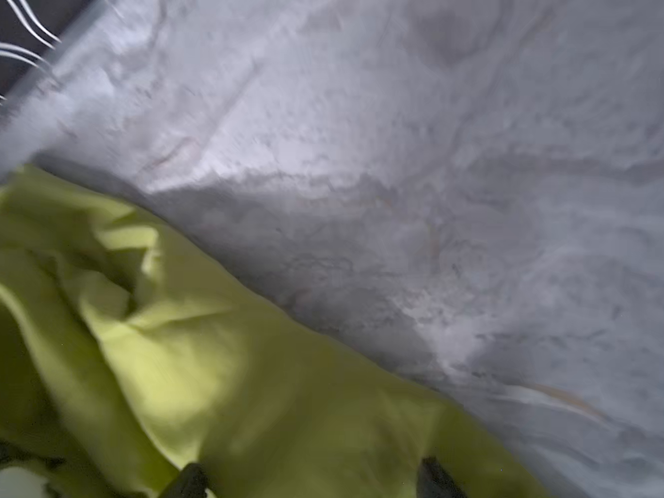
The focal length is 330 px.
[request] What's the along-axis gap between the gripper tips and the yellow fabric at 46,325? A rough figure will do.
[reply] 5 cm.
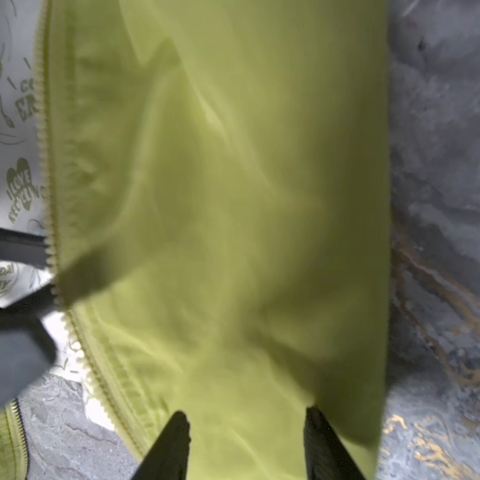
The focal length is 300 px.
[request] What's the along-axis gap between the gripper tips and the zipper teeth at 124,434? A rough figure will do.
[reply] 3 cm.
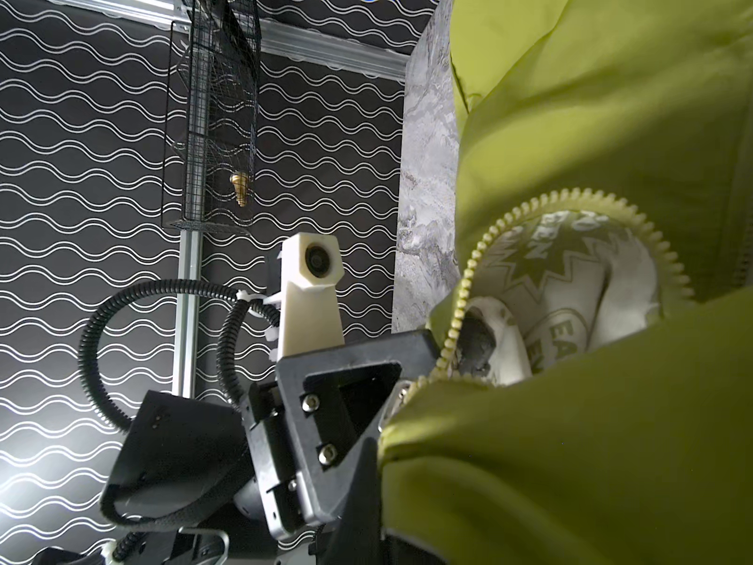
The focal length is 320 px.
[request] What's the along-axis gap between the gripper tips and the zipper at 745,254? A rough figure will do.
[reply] 6 cm.
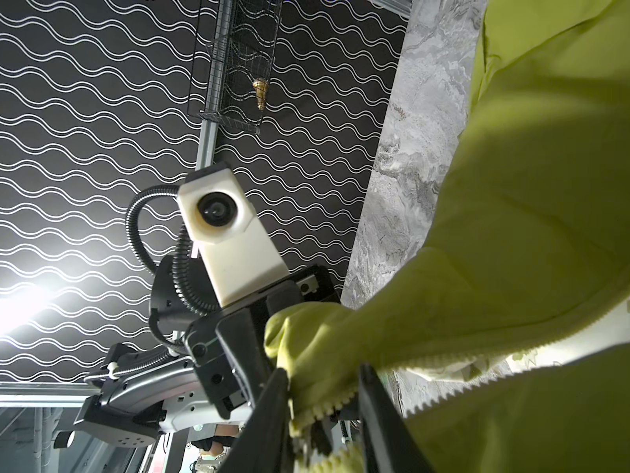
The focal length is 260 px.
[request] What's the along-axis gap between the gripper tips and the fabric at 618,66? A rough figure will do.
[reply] 15 cm.
